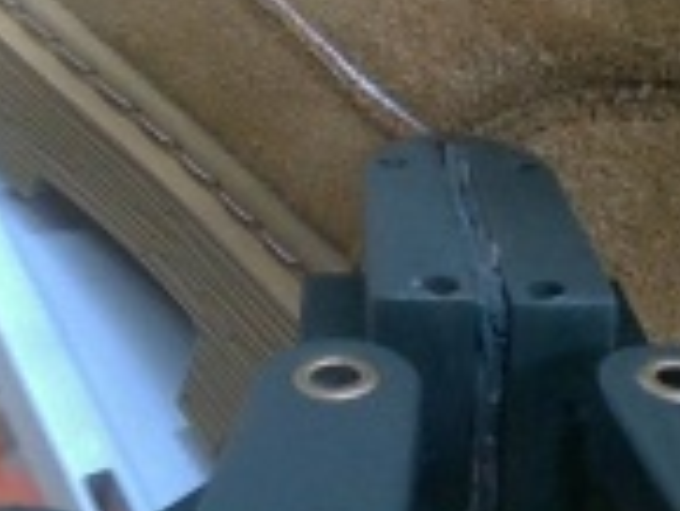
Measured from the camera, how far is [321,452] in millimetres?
69

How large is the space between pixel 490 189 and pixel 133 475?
2.96 inches

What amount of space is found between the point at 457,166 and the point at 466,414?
3.6 centimetres

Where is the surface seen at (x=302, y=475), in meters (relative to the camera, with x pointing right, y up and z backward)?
(-0.002, -0.014, -0.066)

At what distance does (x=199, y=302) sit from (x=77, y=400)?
25 millimetres

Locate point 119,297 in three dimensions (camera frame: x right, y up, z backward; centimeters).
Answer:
(-3.6, -0.7, -17.1)

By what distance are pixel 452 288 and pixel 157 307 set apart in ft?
0.31

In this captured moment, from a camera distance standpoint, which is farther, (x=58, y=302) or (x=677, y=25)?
(x=58, y=302)

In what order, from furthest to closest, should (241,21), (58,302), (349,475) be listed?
(58,302) → (241,21) → (349,475)

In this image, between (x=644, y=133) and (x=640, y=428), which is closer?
(x=640, y=428)

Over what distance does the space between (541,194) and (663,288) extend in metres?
0.02

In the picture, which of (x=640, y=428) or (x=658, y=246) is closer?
(x=640, y=428)

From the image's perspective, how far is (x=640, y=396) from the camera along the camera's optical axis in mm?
74

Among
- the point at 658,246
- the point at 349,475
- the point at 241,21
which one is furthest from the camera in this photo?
the point at 241,21

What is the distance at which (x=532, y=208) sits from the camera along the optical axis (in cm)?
10.0

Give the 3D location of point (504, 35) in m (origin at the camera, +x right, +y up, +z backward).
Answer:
(0.021, 0.029, -0.131)

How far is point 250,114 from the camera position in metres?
0.15

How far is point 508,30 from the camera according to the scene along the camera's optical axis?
130mm

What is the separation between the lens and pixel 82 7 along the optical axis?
0.16 metres

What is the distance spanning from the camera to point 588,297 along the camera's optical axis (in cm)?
8.4

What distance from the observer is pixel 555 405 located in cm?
8.6

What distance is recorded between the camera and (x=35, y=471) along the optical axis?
0.519ft

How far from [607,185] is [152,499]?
7.9 centimetres
